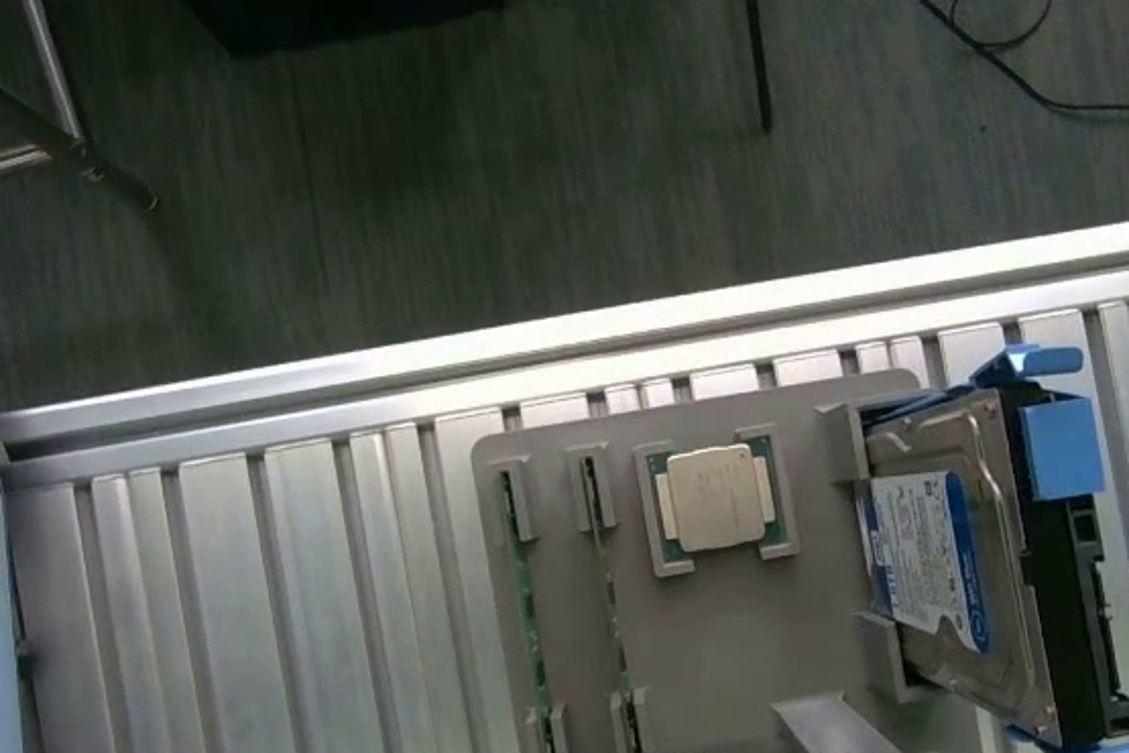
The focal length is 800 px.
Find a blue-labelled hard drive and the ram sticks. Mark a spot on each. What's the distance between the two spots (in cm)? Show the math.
Blue-labelled hard drive: at (955, 568), depth ≈ 26.3 cm
Ram sticks: at (529, 615), depth ≈ 35.5 cm
Offset in the image plane ≈ 15.6 cm
Depth offset = 35.5 − 26.3 = 9.2 cm
Total distance = √(offset in the image plane² + depth offset²) = √(15.6² + 9.2²) = 18.1 cm
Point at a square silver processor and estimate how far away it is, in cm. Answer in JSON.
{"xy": [710, 495], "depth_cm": 35.1}
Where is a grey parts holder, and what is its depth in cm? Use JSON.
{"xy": [710, 658], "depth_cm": 36.1}
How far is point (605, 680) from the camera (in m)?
0.36
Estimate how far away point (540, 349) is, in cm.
37.3
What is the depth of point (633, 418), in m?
0.37
